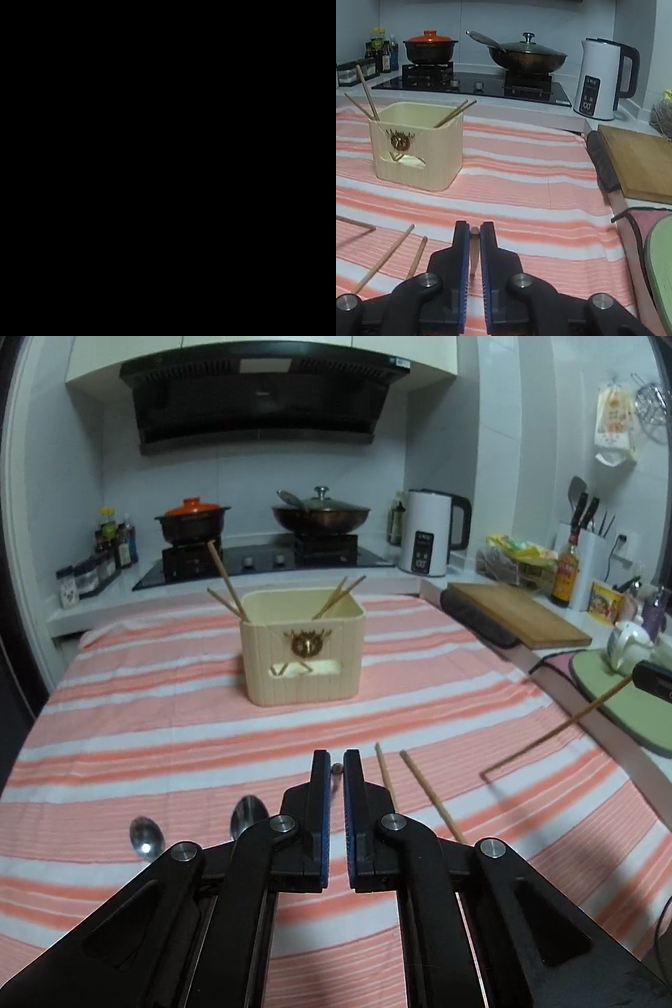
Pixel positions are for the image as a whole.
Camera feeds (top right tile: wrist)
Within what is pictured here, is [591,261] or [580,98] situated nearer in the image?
[591,261]

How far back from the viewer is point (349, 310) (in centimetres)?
5.7

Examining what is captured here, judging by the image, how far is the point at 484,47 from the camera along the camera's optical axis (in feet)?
4.069

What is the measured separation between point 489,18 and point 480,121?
73.7cm

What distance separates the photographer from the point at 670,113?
68.4cm

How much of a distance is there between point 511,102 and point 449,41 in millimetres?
419

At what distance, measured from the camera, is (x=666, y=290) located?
223 mm

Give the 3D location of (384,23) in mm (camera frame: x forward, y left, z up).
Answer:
(1192, 656, 817)

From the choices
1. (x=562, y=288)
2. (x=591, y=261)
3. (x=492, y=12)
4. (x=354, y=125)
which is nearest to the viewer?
(x=562, y=288)

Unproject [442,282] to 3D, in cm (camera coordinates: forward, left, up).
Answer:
(7.7, 1.9, -3.8)

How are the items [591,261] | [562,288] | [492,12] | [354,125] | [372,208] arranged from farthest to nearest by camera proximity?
1. [492,12]
2. [354,125]
3. [372,208]
4. [591,261]
5. [562,288]

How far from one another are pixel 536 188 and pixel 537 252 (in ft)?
0.550

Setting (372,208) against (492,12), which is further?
(492,12)

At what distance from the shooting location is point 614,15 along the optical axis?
3.531 feet

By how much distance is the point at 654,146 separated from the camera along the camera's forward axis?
0.576m

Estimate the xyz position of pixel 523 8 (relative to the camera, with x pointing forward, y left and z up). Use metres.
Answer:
(1.120, -0.119, 0.788)

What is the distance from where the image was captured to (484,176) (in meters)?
0.530

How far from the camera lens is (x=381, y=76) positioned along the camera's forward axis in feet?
3.680

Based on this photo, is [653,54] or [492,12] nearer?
[653,54]

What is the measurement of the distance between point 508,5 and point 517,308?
4.422 feet

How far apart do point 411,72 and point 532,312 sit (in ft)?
3.632

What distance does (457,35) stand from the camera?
121.6 centimetres

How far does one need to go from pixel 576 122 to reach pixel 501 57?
379 millimetres
